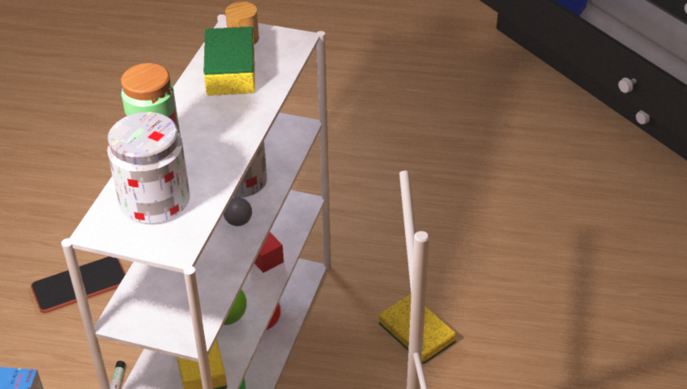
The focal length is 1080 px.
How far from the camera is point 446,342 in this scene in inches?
68.21

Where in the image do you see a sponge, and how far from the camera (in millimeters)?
(229, 61), 1430 millimeters

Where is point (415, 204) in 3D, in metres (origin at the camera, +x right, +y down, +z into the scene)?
(0.132, 0.019, 1.992)

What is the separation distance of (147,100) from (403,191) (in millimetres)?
390

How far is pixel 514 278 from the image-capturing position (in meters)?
1.856

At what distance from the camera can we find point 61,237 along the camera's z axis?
76.38 inches

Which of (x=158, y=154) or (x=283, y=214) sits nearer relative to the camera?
(x=158, y=154)

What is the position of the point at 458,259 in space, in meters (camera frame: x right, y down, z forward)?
(0.202, 0.114, 1.889)

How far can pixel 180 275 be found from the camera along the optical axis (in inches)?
56.07

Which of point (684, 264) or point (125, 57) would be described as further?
point (125, 57)

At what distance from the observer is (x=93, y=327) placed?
134.5 centimetres

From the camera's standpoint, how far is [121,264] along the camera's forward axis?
1.880m

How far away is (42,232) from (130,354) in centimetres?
34.4

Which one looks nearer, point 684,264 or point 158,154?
point 158,154

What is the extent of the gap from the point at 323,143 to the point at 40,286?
564 mm

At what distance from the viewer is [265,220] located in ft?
4.911

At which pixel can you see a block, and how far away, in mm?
[270,254], 1627 mm

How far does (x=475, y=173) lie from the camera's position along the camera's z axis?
2054 mm

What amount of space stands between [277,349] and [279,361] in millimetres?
25
